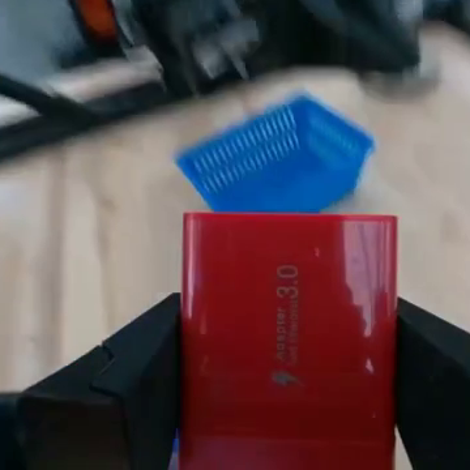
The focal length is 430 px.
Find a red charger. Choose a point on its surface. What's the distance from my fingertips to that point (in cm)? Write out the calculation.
Where the fingertips would meet: at (278, 309), depth ≈ 10.9 cm
Red charger: at (291, 280), depth ≈ 8.5 cm
Forward = object depth − fingertip depth = 8.5 − 10.9 = -2.4 cm
Right of the fingertips ≈ 0.0 cm
Down from the fingertips ≈ -1.0 cm
Straight-line distance = √(forward² + right² + down²) = √((-2.4)² + 0.0² + (-1.0)²) = 2.6 cm
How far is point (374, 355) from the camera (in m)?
0.083
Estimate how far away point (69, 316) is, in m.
0.379
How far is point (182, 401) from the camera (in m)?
0.086
